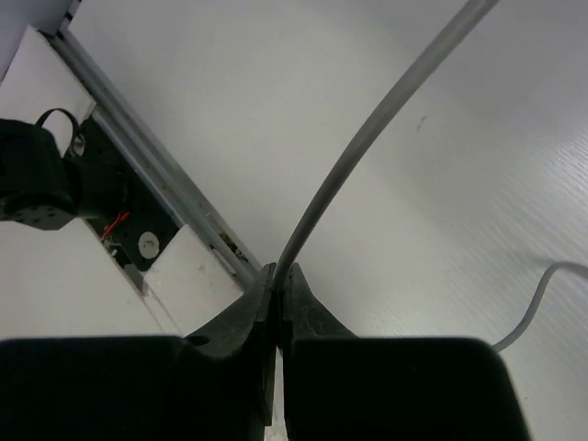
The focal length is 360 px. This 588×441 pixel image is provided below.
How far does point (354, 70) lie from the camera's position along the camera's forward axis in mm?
292

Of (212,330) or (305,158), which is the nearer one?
(212,330)

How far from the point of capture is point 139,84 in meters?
0.408

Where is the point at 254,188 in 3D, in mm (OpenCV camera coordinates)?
(-39, -32, 341)

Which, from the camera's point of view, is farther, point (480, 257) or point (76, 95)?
point (76, 95)

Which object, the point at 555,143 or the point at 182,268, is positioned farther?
the point at 182,268

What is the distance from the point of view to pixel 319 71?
306mm

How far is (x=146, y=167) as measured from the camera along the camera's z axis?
1.326 feet

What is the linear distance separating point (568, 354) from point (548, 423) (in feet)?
0.161

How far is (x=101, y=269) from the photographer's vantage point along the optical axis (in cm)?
44.9

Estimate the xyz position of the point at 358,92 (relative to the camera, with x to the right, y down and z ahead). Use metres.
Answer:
(0.051, -0.105, 0.291)

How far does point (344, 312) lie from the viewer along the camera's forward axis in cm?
30.2

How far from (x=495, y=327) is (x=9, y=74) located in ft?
2.241

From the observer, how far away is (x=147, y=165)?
0.404 metres

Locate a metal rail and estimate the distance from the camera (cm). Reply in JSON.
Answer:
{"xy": [155, 175], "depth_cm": 40.0}

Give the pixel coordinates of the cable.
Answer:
(386,119)

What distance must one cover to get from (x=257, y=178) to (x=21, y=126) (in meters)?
0.210

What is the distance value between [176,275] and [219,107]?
178 mm

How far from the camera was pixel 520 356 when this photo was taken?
0.801 feet
